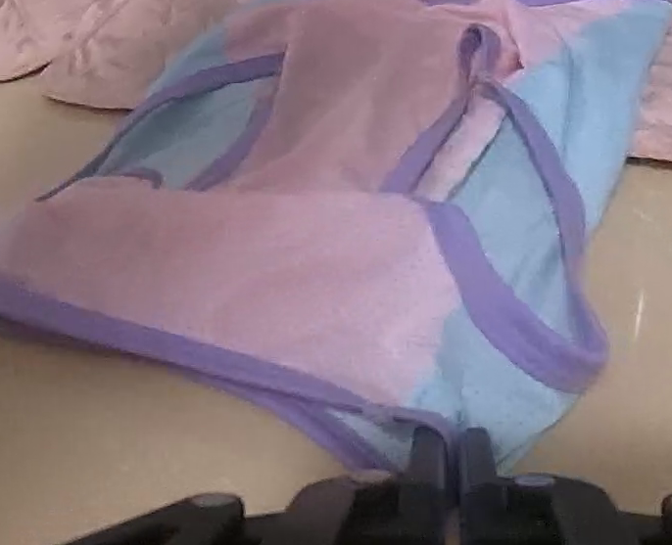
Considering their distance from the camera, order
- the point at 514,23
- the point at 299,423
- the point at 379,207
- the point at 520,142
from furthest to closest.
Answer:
the point at 514,23 → the point at 520,142 → the point at 379,207 → the point at 299,423

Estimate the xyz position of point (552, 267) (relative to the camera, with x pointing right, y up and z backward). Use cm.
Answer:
(6.8, 0.2, -22.4)

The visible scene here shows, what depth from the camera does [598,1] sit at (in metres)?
0.379

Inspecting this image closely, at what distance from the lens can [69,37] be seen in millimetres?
508

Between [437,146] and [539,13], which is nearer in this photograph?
[437,146]

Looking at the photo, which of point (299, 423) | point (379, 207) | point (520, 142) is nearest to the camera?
point (299, 423)

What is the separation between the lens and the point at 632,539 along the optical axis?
0.073 metres

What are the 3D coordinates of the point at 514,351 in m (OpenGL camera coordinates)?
(0.048, -0.021, -0.191)

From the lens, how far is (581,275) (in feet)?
0.735

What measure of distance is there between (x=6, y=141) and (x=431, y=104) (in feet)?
0.816

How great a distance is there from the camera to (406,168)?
281mm

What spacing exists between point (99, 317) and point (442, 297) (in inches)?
4.16

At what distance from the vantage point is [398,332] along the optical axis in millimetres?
198

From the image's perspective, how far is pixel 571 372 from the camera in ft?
0.617

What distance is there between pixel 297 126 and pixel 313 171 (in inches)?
1.54

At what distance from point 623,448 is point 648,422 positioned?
1.2cm

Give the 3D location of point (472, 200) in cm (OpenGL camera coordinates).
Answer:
(4.9, 2.6, -25.9)

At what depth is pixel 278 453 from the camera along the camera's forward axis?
185 mm

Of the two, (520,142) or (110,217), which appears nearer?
(110,217)

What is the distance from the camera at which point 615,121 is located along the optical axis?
0.274 meters

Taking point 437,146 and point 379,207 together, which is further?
point 437,146

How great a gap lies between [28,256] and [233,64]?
17.1 centimetres

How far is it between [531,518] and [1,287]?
0.205 metres
